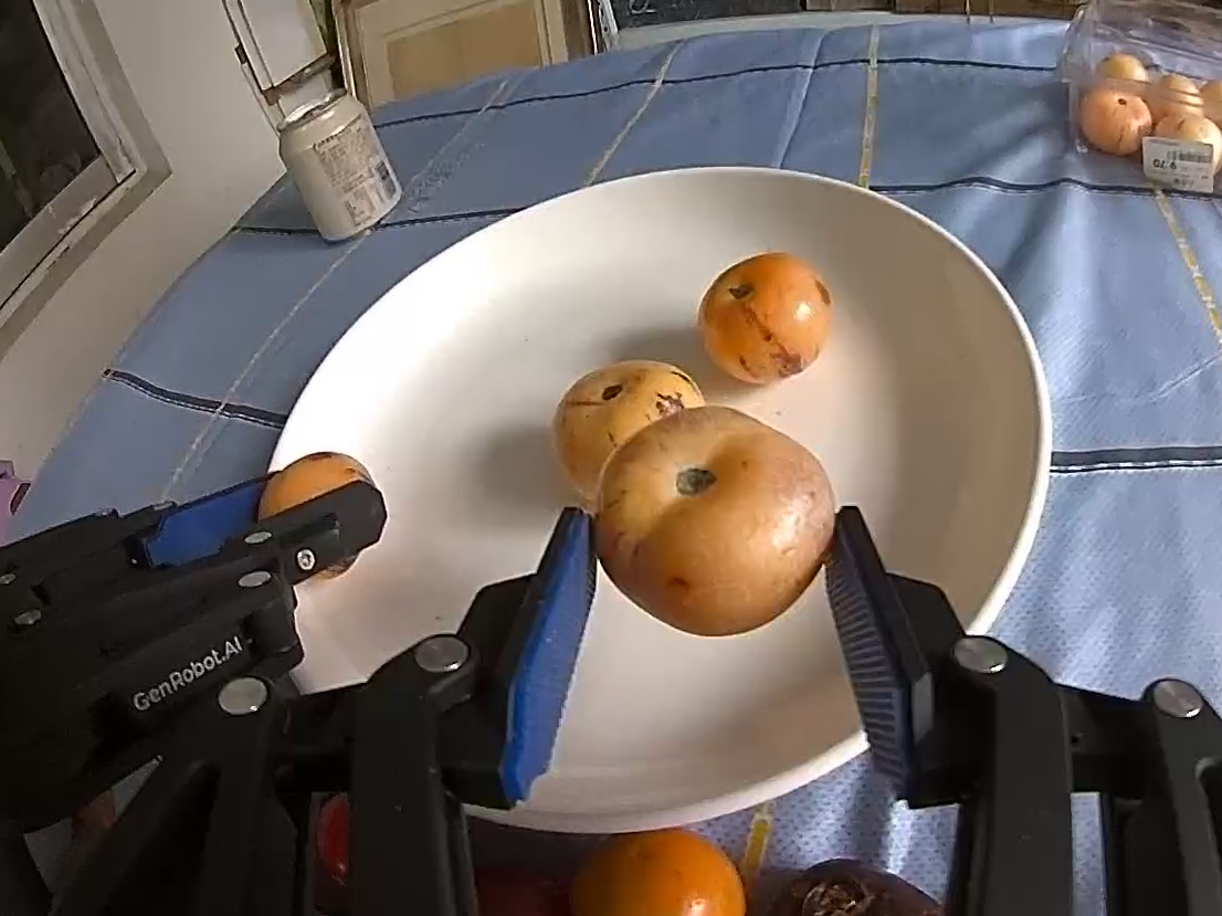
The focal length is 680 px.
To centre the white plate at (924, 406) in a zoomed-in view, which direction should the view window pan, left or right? Right.
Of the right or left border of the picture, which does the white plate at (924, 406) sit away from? Left.
